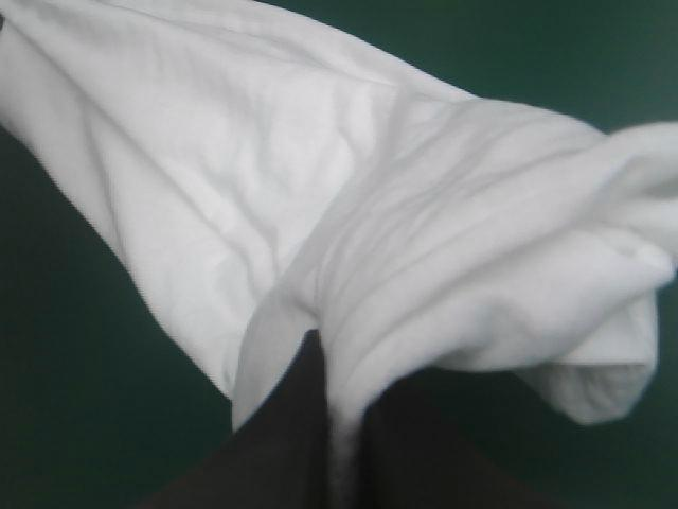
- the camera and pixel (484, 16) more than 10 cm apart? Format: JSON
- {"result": true}
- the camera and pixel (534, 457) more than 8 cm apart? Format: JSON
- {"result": true}
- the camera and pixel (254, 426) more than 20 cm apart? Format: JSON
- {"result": false}
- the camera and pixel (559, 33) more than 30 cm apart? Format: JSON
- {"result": false}
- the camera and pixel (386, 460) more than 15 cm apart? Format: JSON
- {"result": false}
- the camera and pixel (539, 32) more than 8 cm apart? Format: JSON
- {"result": true}
